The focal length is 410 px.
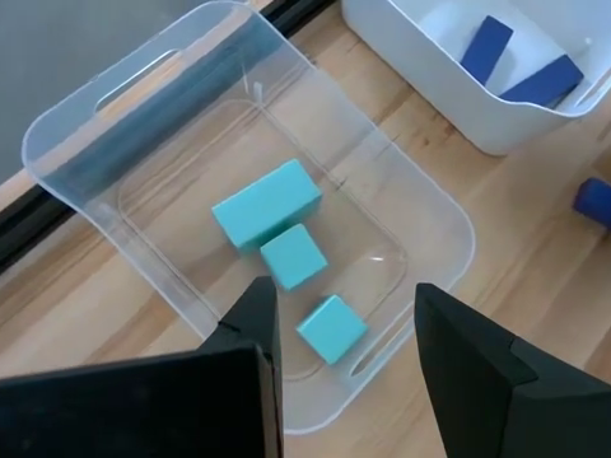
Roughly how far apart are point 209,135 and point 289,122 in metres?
0.06

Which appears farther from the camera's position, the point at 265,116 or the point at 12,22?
the point at 12,22

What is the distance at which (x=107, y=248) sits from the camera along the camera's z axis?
0.27 meters

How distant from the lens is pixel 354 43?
31.6 centimetres

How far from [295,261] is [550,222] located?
19.6cm

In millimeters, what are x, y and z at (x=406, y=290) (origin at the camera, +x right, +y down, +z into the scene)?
(69, 42, 275)

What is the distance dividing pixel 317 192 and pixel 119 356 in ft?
0.51

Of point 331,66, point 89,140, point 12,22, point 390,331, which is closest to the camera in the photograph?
point 89,140

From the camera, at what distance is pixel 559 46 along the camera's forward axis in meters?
0.32

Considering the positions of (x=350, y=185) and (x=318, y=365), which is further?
(x=350, y=185)

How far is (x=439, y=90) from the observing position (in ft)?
0.93

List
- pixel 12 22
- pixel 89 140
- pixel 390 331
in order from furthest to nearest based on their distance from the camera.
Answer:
1. pixel 12 22
2. pixel 390 331
3. pixel 89 140

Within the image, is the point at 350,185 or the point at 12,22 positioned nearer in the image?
the point at 350,185

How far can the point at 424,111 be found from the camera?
30.6 centimetres

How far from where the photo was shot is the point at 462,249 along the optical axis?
28.5 cm

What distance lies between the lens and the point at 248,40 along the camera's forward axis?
9.69 inches

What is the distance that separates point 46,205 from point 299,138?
6.45 inches

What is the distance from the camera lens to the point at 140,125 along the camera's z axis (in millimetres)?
268

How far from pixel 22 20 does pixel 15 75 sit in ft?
0.56

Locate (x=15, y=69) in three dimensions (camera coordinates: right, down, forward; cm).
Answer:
(-77.9, -43.2, 119.1)

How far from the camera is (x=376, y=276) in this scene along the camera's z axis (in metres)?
0.28

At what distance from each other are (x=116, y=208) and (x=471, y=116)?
0.25 metres

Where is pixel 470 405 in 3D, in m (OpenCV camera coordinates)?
(0.028, 0.030, 0.068)
